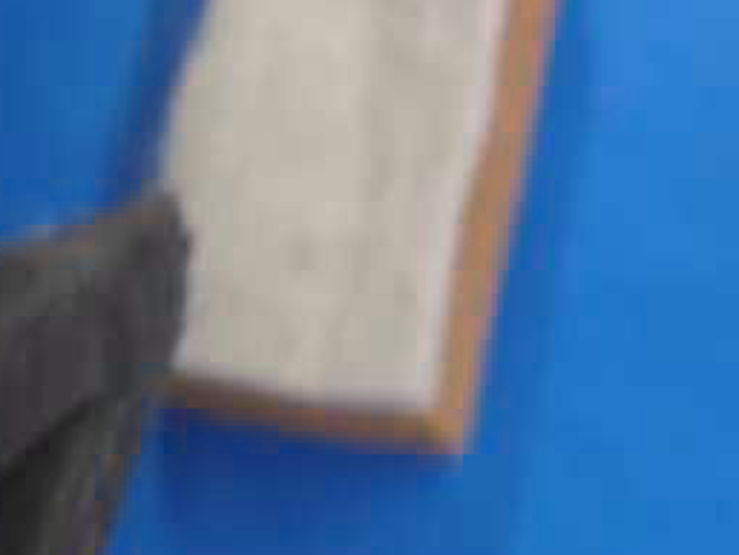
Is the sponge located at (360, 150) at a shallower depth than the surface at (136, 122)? yes
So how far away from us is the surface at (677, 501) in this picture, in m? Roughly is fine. 0.30 meters
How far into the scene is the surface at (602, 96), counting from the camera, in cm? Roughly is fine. 32 centimeters
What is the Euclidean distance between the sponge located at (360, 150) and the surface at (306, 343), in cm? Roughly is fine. 3 centimeters
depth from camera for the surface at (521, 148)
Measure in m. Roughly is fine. 0.31 meters
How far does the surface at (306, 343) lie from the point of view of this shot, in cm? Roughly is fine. 28 centimeters
